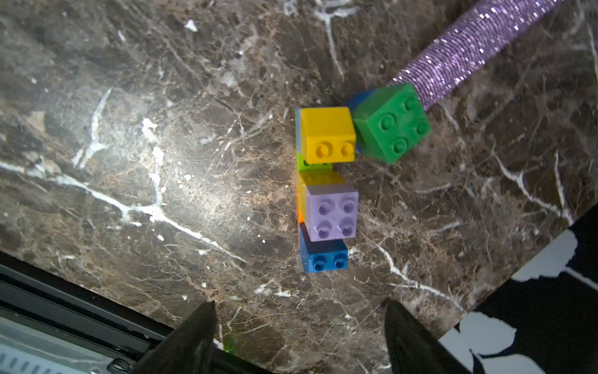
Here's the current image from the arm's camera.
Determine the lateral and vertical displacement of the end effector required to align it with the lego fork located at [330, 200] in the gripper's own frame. 2.1 centimetres to the right; 2.3 centimetres up.
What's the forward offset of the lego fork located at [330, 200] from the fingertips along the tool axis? About 5.6 centimetres.
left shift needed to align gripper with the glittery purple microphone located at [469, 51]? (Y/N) N.
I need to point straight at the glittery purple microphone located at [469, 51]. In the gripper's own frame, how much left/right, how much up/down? 12.7 centimetres to the right; 10.6 centimetres up.
